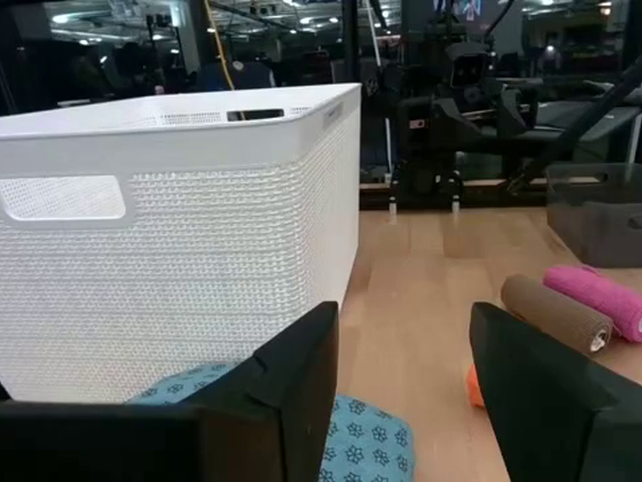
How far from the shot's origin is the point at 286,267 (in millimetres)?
296

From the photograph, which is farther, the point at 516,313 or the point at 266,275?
the point at 516,313

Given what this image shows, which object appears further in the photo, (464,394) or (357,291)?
(357,291)

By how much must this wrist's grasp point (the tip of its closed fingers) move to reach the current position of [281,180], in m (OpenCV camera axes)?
(-0.043, -0.057, 0.158)

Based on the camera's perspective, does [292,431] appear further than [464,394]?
No

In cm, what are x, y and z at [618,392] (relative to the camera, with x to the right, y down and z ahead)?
(4.4, 2.2, 5.9)

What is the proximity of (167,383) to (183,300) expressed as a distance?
59mm

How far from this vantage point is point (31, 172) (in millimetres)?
290

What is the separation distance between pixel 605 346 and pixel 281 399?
37.5 centimetres

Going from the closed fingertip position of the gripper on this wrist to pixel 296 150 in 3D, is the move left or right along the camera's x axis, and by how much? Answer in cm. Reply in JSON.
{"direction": "left", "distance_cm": 3.5}

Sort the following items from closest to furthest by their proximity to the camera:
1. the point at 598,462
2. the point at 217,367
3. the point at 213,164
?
the point at 598,462, the point at 213,164, the point at 217,367

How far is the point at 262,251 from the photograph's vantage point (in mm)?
289

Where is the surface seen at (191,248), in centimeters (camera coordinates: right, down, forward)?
(-8.5, 0.5, 29.9)

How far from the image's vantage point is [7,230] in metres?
0.32

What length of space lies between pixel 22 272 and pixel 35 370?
0.353 feet

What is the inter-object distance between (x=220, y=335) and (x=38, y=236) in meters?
0.14

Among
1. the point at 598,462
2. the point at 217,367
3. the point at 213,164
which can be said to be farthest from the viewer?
the point at 217,367

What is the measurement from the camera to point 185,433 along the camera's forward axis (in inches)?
1.46

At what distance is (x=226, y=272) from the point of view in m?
0.30

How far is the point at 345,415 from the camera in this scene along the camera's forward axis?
0.792 ft

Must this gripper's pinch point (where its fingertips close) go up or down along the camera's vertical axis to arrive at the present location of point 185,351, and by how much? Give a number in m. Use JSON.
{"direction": "down", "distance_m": 0.066}

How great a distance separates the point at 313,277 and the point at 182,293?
0.311 feet

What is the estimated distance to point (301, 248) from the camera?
0.972 ft

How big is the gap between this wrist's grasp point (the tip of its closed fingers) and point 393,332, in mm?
300

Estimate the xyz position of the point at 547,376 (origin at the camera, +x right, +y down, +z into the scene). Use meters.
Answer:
(0.037, 0.022, 0.066)

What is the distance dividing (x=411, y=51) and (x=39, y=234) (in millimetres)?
514

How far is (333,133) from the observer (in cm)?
36.3
